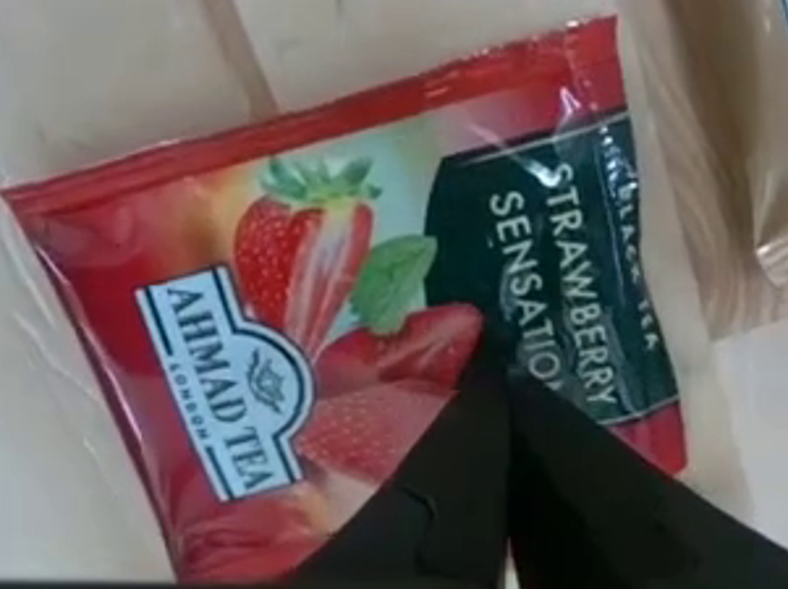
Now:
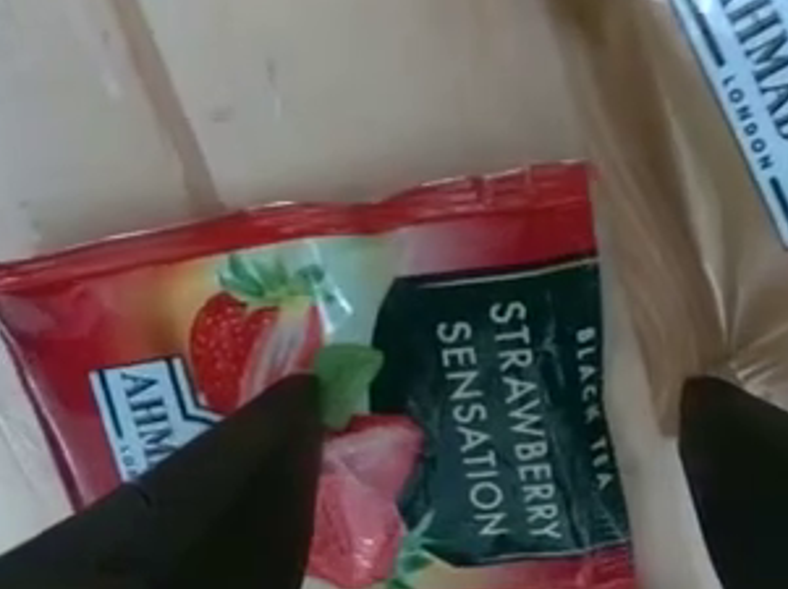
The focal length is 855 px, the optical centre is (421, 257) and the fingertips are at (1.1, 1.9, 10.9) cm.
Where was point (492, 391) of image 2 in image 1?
[546, 259]
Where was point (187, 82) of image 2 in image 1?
[251, 11]
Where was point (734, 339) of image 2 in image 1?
[763, 228]
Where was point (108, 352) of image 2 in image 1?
[152, 268]
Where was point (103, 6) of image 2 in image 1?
out of view
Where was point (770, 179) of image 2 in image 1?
out of view
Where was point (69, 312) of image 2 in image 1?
[109, 231]
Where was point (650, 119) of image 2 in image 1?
[712, 3]
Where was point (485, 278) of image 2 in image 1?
[529, 144]
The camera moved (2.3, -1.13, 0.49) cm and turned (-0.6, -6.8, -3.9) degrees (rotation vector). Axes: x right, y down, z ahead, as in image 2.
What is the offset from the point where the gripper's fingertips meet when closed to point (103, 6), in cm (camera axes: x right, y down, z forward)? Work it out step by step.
Same point in image 1: out of view, so can't triangulate
Depth ≈ 9.4 cm
Right of the camera = (x - centre x) × depth / focal length = (103 - 421) × 9.4 / 855 = -3.5 cm
Down from the camera = (y - centre y) × depth / focal length = (6 - 257) × 9.4 / 855 = -2.8 cm
From the fingertips = (right, down, depth) - fingertips = (-3.5, -2.8, 9.4) - (1.1, 1.9, 10.9) = (-4.6, -4.7, -1.5) cm
If I closed now, would that point be between the fingertips? no
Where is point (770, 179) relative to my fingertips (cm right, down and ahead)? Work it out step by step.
Same point in image 1: out of view, so can't triangulate
Depth ≈ 9.1 cm
Right of the camera = (x - centre x) × depth / focal length = (770 - 421) × 9.1 / 855 = 3.7 cm
Down from the camera = (y - centre y) × depth / focal length = (179 - 257) × 9.1 / 855 = -0.8 cm
From the fingertips = (right, down, depth) - fingertips = (3.7, -0.8, 9.1) - (1.1, 1.9, 10.9) = (2.6, -2.7, -1.8) cm
If I closed now, would that point be between the fingertips? no
